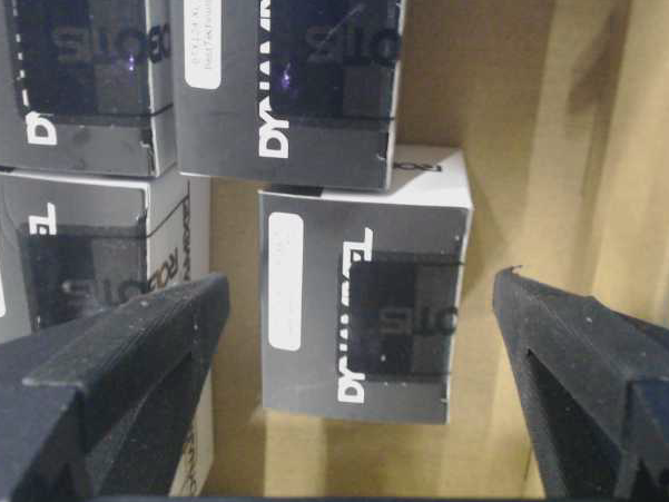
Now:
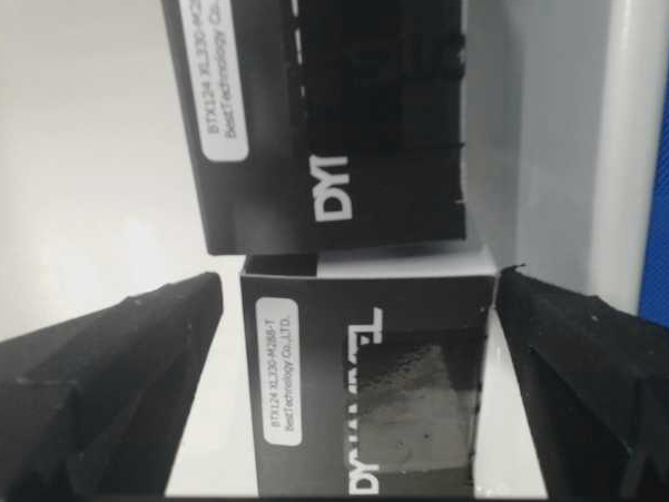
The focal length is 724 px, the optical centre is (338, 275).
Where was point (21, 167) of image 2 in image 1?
out of view
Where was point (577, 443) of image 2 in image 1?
on the gripper
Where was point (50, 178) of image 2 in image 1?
out of view
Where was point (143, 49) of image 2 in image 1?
out of view
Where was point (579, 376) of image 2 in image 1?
on the gripper
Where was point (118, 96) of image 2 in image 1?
out of view
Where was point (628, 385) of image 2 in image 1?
on the gripper
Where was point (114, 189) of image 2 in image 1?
out of view
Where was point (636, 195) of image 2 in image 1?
out of view
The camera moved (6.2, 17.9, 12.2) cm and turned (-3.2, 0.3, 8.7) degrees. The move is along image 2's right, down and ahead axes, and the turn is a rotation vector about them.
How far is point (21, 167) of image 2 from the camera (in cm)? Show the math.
Match in image 1: out of view, so can't triangulate
Depth ~ 18.8 cm
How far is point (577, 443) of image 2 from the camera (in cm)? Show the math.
Match in image 1: it moves with the camera, so can't triangulate
Depth ~ 12.1 cm
